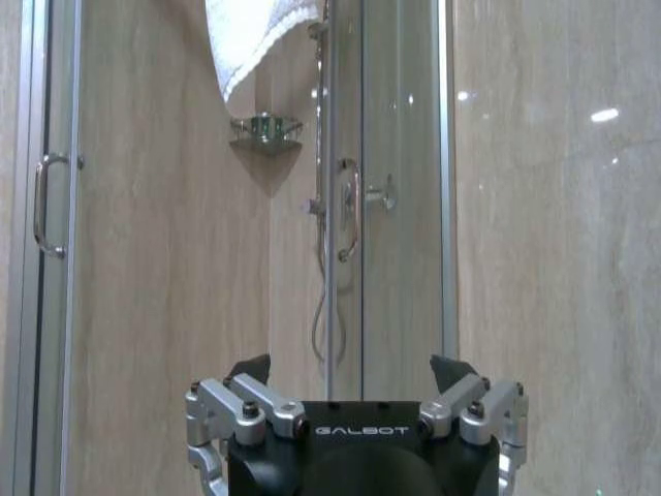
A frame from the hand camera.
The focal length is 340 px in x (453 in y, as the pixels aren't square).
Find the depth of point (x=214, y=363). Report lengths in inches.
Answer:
51.7 in
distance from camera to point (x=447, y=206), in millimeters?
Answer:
913 mm
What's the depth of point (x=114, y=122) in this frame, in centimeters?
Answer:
108.9 cm
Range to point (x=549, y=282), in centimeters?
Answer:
76.0 cm
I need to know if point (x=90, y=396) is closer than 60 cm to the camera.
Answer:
no
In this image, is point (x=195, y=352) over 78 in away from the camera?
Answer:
no
